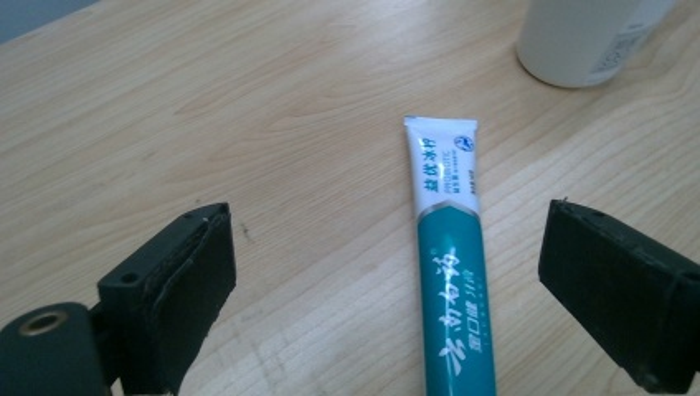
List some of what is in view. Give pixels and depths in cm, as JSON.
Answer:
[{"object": "white mug", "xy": [591, 38], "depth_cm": 20.1}, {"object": "toothpaste tube", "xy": [449, 248], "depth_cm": 17.9}]

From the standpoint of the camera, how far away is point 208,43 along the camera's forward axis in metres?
0.30

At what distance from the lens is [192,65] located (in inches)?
11.39

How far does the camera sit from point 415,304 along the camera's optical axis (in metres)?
0.19

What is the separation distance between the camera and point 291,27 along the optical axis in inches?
11.63

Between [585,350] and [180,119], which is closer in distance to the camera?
[585,350]

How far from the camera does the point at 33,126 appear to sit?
0.28m

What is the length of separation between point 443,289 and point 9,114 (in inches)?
14.12

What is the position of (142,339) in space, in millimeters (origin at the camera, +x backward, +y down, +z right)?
(-61, 24, -35)

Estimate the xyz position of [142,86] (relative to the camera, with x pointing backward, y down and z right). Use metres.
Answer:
(-0.285, -0.089, -0.166)

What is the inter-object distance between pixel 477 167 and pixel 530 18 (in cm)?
10.0

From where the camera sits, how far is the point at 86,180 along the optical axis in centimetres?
25.1

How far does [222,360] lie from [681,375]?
0.19 meters

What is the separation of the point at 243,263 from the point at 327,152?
0.09 m

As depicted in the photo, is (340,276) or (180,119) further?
(180,119)

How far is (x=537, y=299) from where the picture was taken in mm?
184

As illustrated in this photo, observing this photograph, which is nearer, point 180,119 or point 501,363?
point 501,363

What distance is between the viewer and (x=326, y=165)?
234 millimetres
